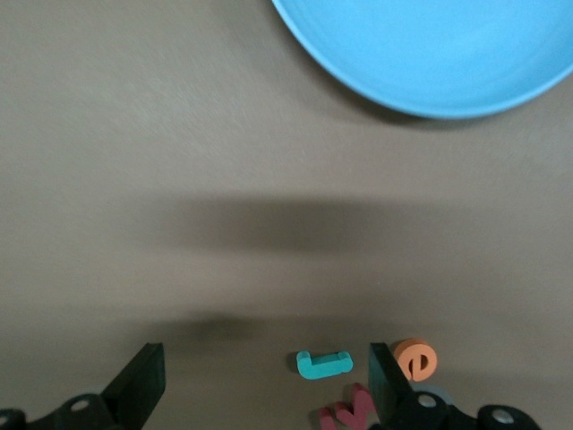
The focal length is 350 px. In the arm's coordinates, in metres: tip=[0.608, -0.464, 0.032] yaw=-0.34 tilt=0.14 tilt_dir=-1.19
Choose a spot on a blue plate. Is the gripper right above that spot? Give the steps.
Blue plate: pixel (434, 58)
Spot straight below the gripper: (265, 312)
Error right in the picture: about 0.095 m
Error up in the picture: about 0.140 m
Picture right, in the arm's axes = (cos(yaw), sin(yaw)) = (cos(-0.34), sin(-0.34)) = (0.943, -0.333)
Picture up, in the arm's axes = (-sin(yaw), cos(yaw)) = (0.333, 0.943)
Move = error right * picture right + error up * picture up = 0.095 * (0.943, -0.333) + 0.140 * (0.333, 0.943) = (0.136, 0.100) m
New position = tip + move = (0.608, -0.464) + (0.136, 0.100) = (0.744, -0.364) m
Length of the move = sqrt(0.136^2 + 0.100^2) = 0.169 m
Lined up (within 0.02 m)? 0.169 >= 0.02, so no
